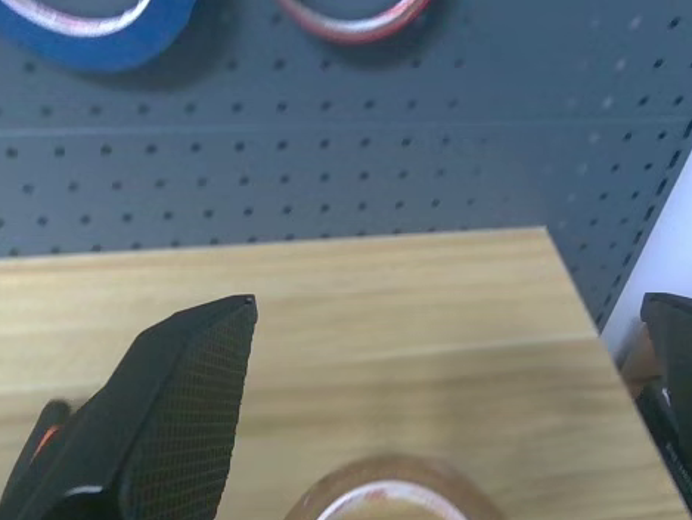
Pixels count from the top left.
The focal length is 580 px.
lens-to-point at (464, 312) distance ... 35.6 cm
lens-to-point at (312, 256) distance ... 38.8 cm
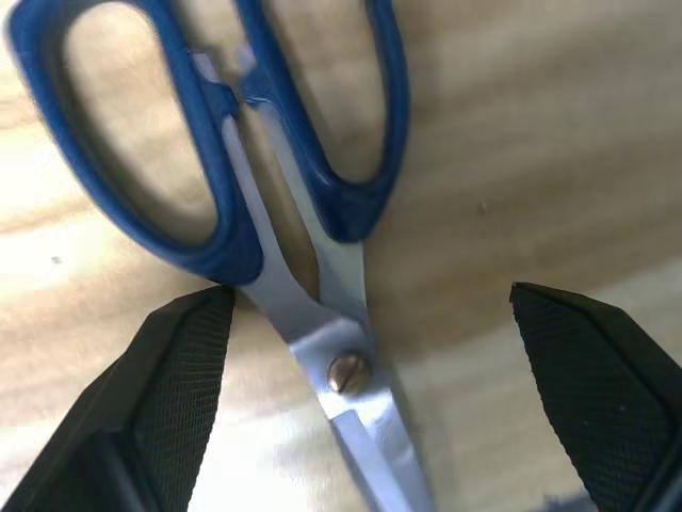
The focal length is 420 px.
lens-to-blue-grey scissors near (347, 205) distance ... 10.1 cm
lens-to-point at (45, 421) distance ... 10.6 cm
